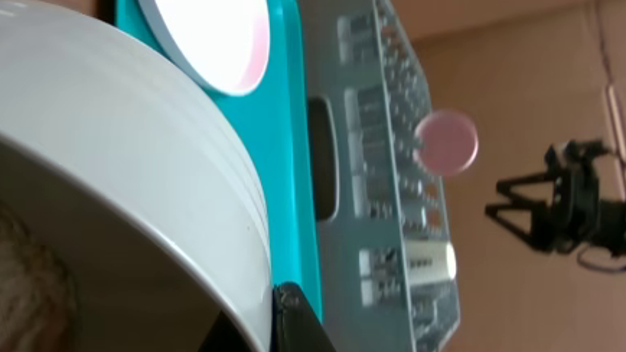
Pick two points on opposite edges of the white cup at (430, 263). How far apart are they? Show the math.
True span ≈ 6.5 cm
Edge pixels: (429, 241), (432, 281)
Span in the image = √((432 - 429)² + (281 - 241)²) = 40 px
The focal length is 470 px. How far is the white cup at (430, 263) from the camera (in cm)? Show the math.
Depth = focal length · true span / span in the image = 470 · 6.5 / 40 = 76.4 cm
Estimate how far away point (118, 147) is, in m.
0.072
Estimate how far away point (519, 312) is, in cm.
102.2
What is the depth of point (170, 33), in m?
0.314
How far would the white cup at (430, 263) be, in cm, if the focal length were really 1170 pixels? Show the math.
Depth = focal length · true span / span in the image = 1170 · 6.5 / 40 = 190.1 cm
